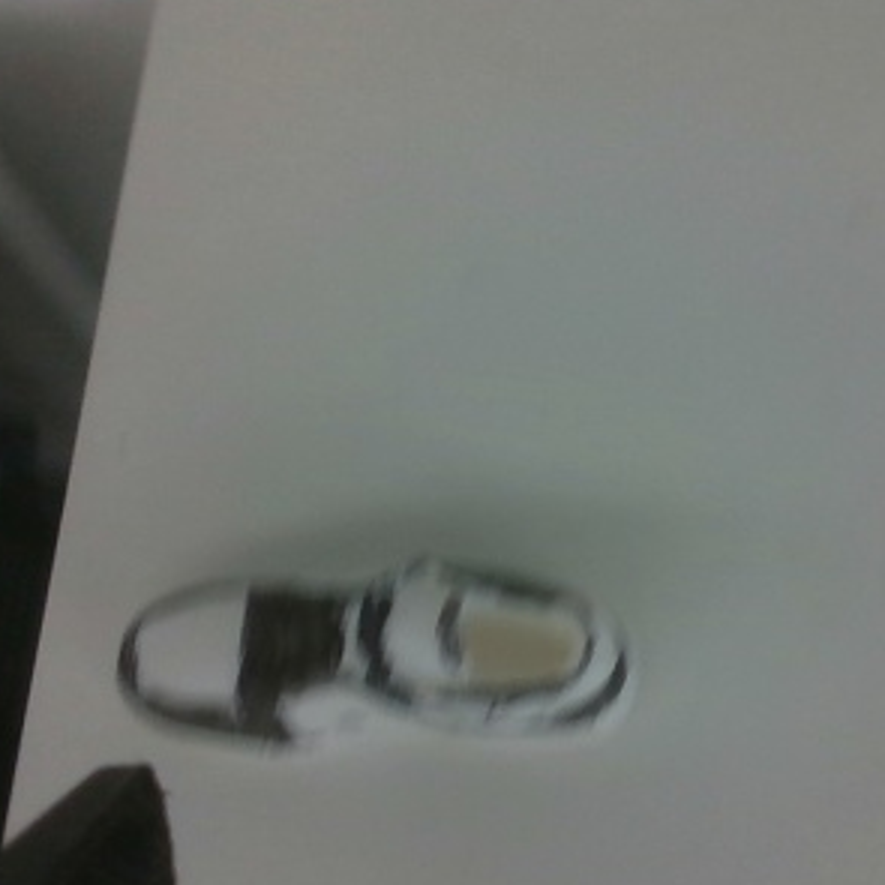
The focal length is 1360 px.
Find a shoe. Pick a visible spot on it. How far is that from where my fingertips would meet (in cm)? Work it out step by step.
Where the fingertips would meet: pixel (577, 850), depth ≈ 11.9 cm
Shoe: pixel (481, 649), depth ≈ 40.4 cm
Ahead = object depth − fingertip depth = 40.4 − 11.9 = 28.5 cm
Right of the fingertips ≈ -1.9 cm
Down from the fingertips ≈ 1.5 cm
Distance = √(ahead² + right² + down²) = √(28.5² + (-1.9)² + 1.5²) = 28.6 cm
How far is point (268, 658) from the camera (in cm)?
42.8
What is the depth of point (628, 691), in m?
0.462
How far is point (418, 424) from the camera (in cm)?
51.3
